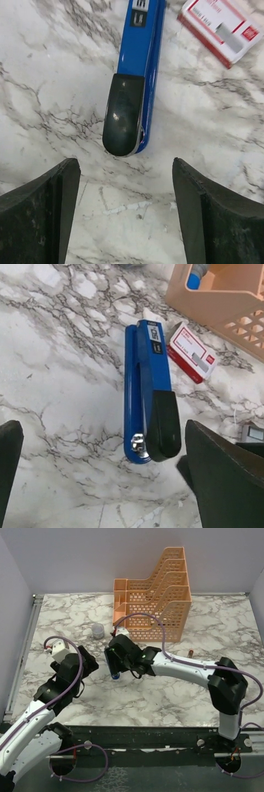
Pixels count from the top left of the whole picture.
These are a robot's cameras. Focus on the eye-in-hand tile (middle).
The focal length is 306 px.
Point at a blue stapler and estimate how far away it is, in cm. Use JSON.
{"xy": [148, 392], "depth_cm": 29.6}
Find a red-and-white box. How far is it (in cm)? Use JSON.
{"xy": [191, 352], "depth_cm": 36.2}
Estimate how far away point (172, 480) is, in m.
0.344
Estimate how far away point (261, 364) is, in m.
0.433
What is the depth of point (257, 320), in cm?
35.3
